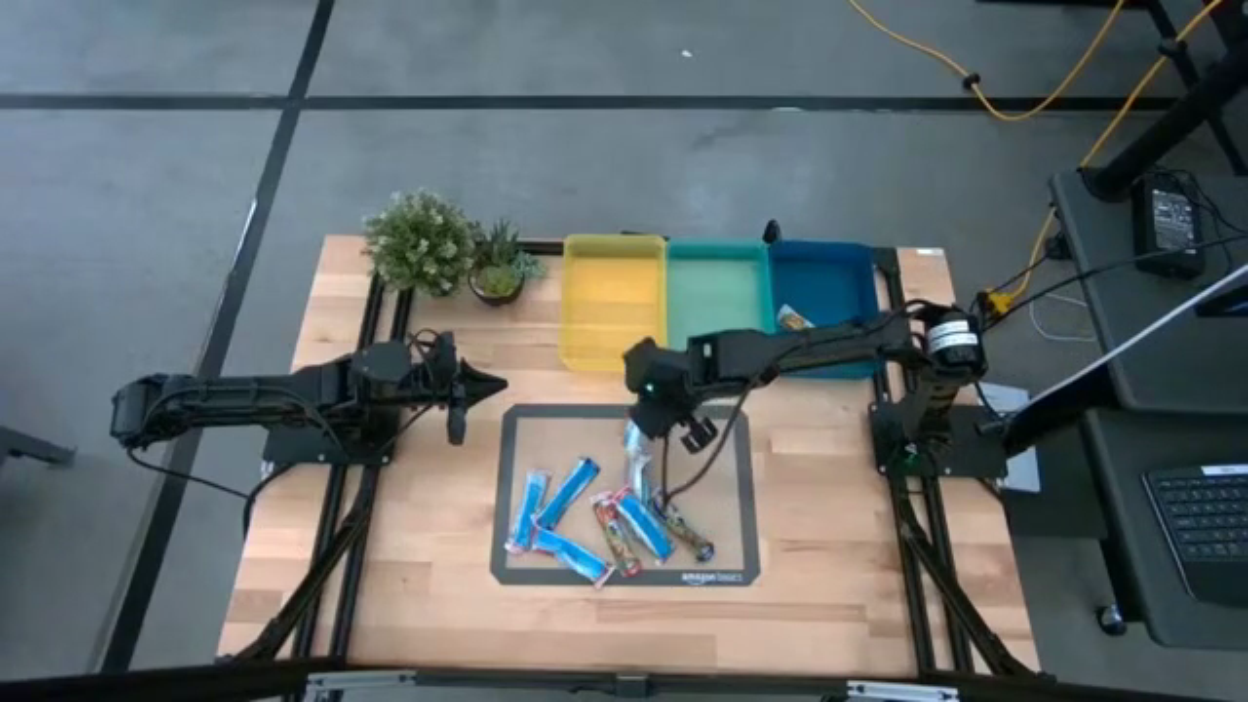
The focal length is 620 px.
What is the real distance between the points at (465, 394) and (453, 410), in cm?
3.8
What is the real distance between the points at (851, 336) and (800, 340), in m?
0.057
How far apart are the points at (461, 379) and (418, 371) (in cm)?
7.1
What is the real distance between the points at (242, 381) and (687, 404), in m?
0.603
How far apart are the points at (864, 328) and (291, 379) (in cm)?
74.9
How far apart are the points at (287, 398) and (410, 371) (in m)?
0.164
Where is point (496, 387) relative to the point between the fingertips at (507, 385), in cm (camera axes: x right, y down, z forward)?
-1.4, 0.2, -2.1
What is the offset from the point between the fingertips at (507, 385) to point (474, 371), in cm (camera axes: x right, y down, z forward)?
-4.7, -2.2, -2.3
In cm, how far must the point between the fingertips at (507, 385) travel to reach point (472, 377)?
5.7
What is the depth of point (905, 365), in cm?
69.9
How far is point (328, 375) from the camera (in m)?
0.868
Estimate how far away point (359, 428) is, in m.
0.930
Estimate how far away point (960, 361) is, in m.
0.680
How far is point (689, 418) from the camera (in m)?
0.917
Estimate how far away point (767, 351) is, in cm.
73.9
